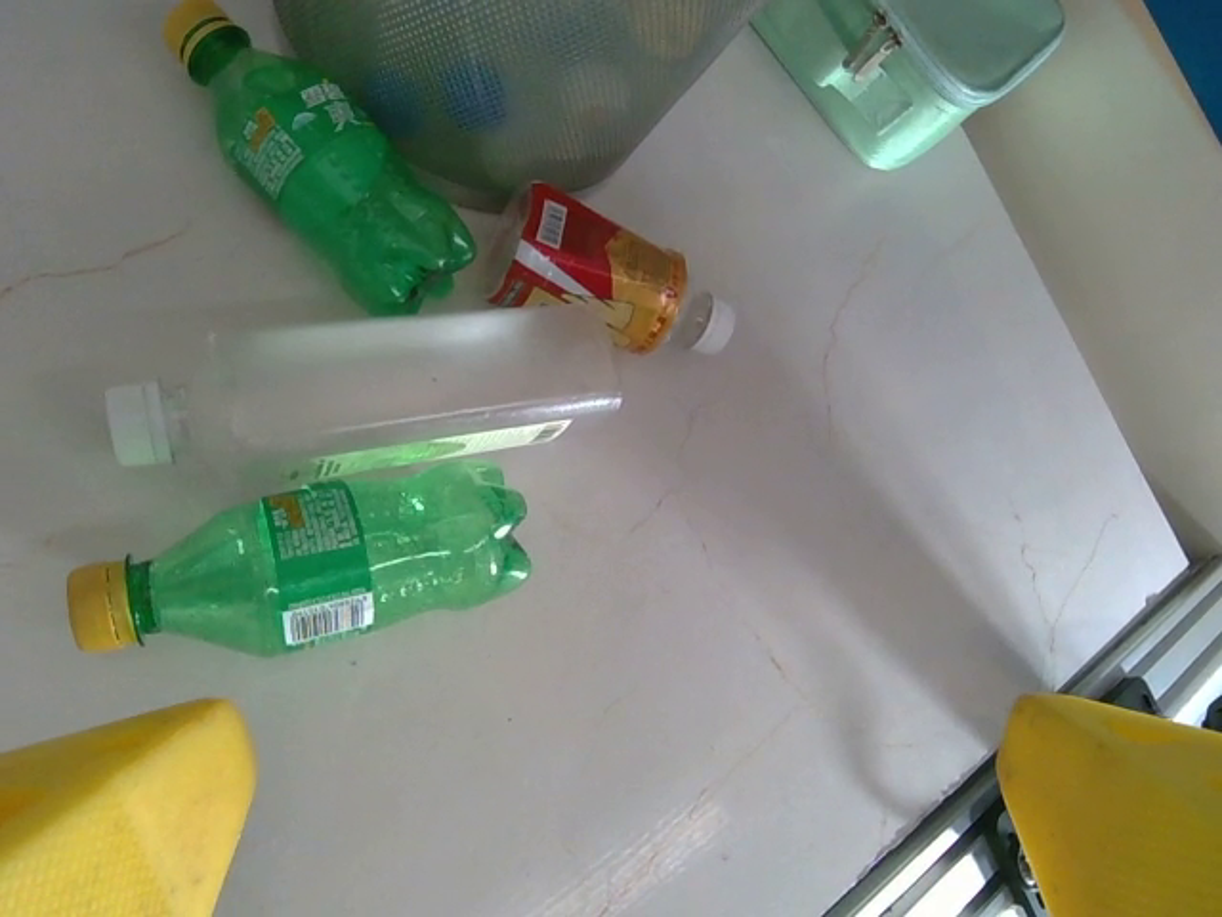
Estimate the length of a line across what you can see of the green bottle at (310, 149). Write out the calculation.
True size ~ 5.6 cm
Edge pixels: (261, 195), (356, 107)
Size in pixels = sqrt((356 - 261)**2 + (195 - 107)**2) = 129 px
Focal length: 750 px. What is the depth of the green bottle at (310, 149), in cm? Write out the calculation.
Depth = focal length * true size / size in pixels = 750 * 5.6 / 129 = 32.6 cm
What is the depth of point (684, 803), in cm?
36.0
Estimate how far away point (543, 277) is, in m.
0.35
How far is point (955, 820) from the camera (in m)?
0.43
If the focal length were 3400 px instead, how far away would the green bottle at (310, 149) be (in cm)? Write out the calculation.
Depth = focal length * true size / size in pixels = 3400 * 5.6 / 129 = 147.6 cm
